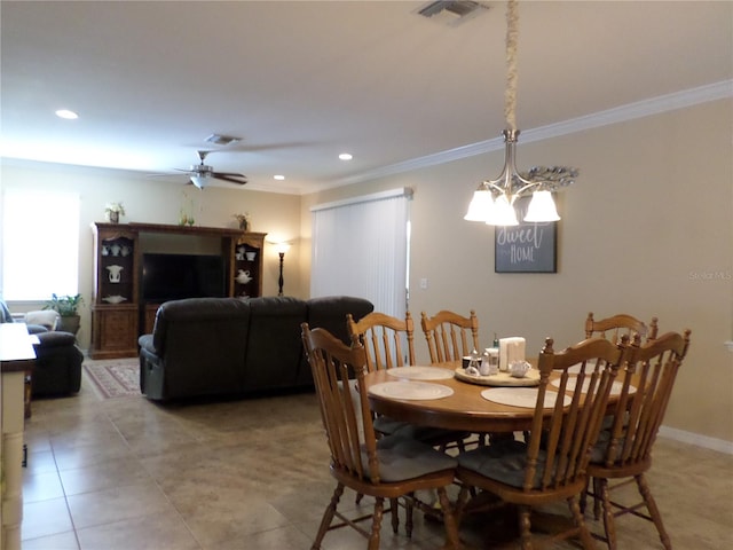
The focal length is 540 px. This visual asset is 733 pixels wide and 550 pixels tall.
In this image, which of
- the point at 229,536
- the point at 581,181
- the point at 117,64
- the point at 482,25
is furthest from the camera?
the point at 581,181

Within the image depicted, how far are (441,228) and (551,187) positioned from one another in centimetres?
340

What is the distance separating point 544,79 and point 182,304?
316 cm

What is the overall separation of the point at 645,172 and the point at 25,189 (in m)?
7.06

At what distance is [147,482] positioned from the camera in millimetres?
2980

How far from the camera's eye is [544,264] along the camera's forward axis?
492 centimetres

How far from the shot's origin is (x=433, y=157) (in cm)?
614

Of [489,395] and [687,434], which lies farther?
[687,434]

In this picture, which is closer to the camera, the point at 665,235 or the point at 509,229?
the point at 665,235

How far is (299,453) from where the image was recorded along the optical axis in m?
3.52

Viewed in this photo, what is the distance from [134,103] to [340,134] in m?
1.87

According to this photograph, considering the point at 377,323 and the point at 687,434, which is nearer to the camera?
the point at 377,323

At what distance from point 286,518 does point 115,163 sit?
5.92 m

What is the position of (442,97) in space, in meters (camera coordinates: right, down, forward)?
(0.58, -1.36, 4.14)

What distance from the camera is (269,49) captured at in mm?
3305

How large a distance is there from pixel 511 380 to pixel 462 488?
1.69 ft

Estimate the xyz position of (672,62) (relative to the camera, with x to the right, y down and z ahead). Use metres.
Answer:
(1.93, -1.34, 3.41)

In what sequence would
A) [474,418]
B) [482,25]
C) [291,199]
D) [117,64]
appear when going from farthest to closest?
[291,199], [117,64], [482,25], [474,418]

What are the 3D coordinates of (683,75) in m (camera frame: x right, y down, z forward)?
(2.12, -1.34, 3.61)

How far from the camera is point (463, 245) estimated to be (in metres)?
5.85

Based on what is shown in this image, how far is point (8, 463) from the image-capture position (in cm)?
158

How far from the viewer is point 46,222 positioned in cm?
709

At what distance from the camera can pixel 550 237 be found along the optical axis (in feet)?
16.0
